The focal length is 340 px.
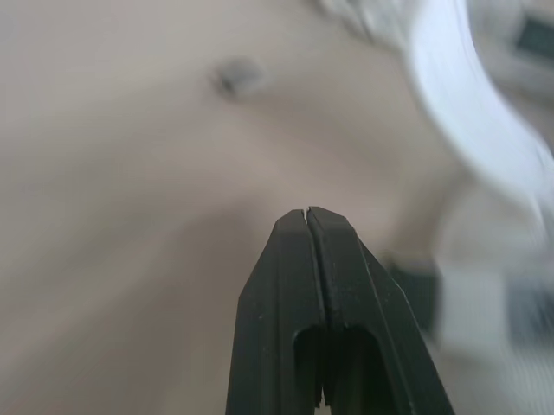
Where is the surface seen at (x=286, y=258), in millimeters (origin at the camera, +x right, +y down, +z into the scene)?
(1, 11, 68)

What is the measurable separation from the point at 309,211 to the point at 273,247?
0.02 metres

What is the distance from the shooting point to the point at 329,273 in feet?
0.21

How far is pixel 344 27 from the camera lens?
0.25m

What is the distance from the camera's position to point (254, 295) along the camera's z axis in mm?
63

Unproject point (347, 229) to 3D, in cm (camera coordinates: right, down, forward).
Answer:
(1.5, 0.6, 7.5)

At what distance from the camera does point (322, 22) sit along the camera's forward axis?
25.4 cm

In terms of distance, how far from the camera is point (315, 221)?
0.08 meters

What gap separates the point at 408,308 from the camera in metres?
0.06

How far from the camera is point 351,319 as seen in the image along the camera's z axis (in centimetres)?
5.7

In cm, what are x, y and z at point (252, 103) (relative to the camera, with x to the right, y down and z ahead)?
(-1.5, -5.3, 18.3)

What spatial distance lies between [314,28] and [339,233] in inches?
9.03

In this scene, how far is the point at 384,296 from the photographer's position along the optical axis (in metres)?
0.06

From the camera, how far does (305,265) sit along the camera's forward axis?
2.60 inches
